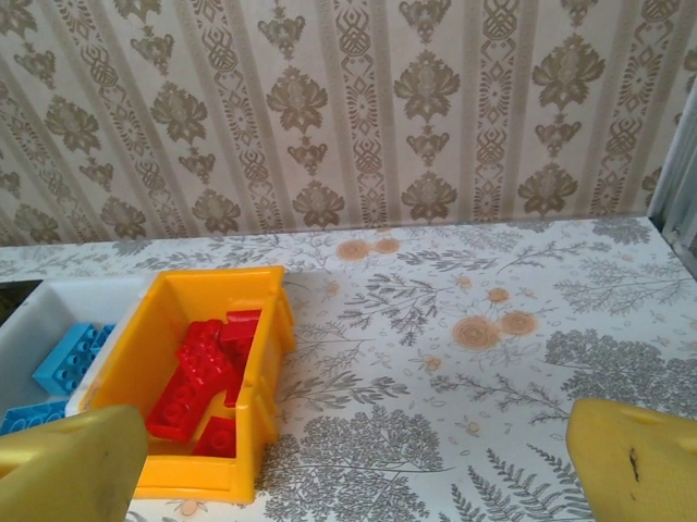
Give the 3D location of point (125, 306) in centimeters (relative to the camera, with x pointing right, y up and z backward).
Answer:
(-21.5, -4.3, -40.1)

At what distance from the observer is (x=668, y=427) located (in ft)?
0.24

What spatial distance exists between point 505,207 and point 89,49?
0.51 m

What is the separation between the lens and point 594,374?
1.126ft

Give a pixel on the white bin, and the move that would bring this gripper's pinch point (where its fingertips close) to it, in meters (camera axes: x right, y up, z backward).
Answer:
[44,299], offset (-0.284, 0.000, -0.293)

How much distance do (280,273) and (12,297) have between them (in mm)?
260

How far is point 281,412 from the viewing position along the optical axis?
353 mm

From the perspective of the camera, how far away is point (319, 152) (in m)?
0.51

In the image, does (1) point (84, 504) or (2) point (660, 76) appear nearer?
(1) point (84, 504)

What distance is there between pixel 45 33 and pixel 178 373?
0.39 meters

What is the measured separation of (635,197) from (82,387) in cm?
60.0

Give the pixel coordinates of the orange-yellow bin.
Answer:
(256,424)

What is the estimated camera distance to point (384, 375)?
1.210 ft

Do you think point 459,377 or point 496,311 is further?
point 496,311

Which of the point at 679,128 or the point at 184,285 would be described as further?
the point at 679,128

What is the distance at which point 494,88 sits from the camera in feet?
1.45

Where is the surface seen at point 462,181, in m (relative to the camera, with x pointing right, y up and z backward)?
(0.134, 0.097, -0.517)

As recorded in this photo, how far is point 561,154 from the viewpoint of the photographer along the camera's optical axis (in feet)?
1.59

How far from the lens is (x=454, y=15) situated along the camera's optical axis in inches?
15.86
